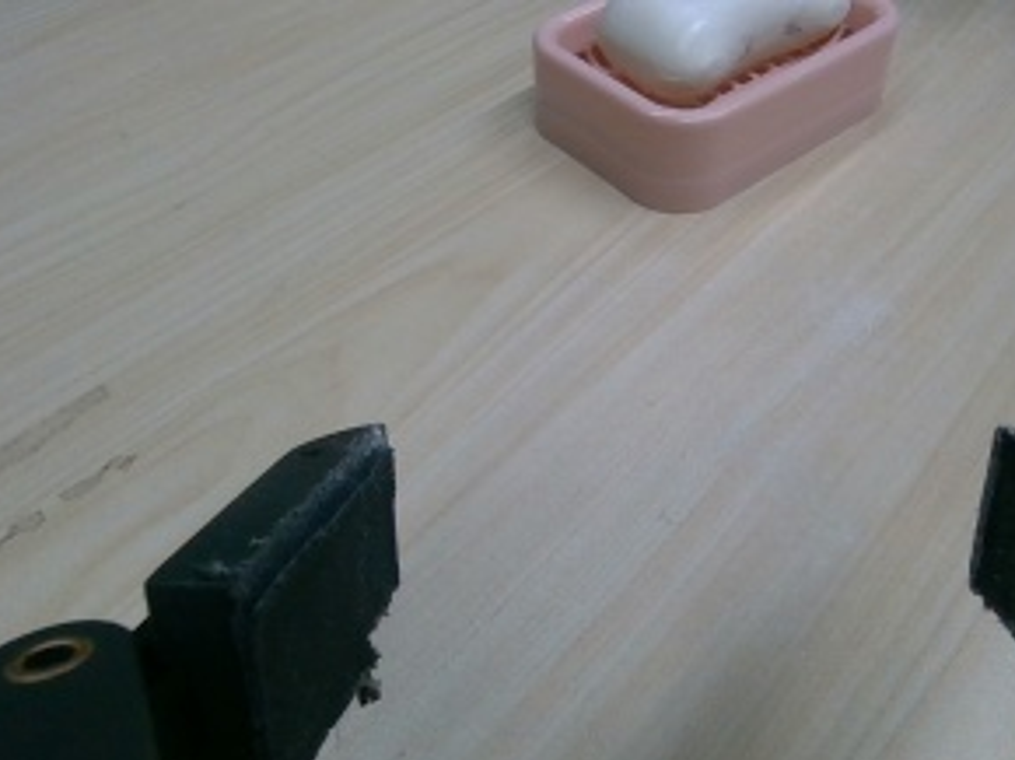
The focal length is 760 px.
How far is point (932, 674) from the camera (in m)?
0.170
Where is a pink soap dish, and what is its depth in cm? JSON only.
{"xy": [684, 155], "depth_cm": 24.3}
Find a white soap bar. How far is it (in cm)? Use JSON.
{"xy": [677, 43], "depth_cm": 24.1}
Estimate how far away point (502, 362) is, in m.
0.219
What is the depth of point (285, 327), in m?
0.226
